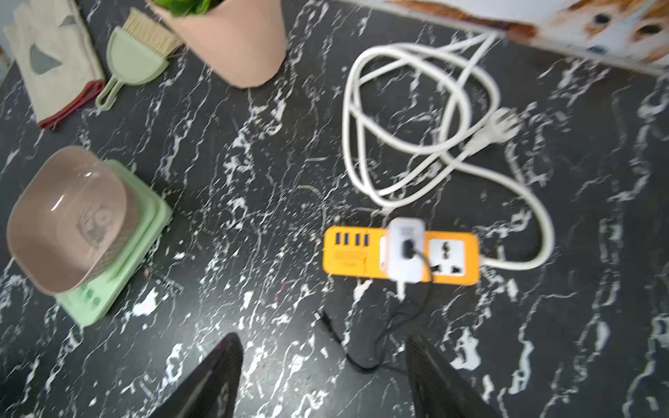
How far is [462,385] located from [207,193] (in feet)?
1.11

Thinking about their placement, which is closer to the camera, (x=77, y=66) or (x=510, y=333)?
(x=510, y=333)

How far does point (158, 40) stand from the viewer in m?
0.37

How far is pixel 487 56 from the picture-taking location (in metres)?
0.30

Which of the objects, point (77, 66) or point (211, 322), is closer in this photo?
point (211, 322)

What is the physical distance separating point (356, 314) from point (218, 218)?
21.4 centimetres

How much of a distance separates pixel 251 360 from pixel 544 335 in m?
0.33

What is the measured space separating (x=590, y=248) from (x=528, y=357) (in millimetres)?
128

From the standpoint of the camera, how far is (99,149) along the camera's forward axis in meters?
0.37

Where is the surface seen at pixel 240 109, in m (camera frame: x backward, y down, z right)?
(-0.342, -0.139, -0.123)

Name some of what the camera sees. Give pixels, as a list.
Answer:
- light cable plug (321, 315)

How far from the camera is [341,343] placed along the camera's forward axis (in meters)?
0.27

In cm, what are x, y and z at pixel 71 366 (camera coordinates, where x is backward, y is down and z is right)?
(-31.8, 19.7, -34.5)

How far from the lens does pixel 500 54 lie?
30.2 centimetres

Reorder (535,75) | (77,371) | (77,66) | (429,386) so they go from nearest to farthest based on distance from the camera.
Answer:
(429,386) < (535,75) < (77,371) < (77,66)

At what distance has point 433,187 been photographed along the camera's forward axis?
28.5cm

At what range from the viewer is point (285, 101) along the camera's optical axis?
334 millimetres

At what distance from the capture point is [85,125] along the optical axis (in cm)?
37.8
